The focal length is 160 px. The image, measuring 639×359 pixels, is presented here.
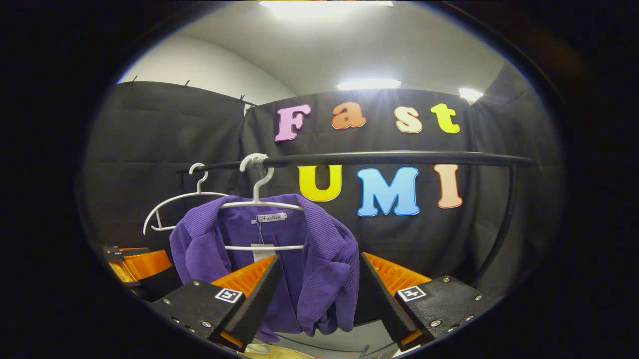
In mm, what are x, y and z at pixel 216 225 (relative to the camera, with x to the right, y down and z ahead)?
(-177, 81, 225)

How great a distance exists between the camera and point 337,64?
1.990 meters

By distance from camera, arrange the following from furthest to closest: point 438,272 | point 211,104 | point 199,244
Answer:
point 211,104, point 438,272, point 199,244

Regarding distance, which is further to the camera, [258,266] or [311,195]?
[311,195]

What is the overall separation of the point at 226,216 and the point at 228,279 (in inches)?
7.82

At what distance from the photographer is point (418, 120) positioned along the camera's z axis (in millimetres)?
929

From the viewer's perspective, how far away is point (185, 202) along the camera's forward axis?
79.7cm

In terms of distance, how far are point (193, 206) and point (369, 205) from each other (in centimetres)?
119.6

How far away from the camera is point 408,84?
7.648 ft

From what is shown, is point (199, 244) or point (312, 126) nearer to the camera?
point (199, 244)

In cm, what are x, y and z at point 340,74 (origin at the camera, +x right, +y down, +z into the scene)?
(37.3, -231.9, 230.5)

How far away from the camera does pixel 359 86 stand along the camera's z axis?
2676 millimetres

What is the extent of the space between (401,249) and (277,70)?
3.247 m

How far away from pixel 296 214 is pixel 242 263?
0.169 m

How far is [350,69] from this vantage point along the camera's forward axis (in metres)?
2.123

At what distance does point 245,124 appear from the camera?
1.262 m

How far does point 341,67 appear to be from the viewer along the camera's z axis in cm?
207.6

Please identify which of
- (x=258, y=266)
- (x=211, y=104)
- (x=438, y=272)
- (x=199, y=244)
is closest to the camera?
(x=258, y=266)

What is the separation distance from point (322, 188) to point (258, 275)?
0.978 metres

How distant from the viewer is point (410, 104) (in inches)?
37.27

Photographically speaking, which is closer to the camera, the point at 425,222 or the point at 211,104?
the point at 425,222

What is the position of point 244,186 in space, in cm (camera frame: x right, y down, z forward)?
(-60.1, 2.4, 117.5)

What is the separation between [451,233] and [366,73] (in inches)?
121.46
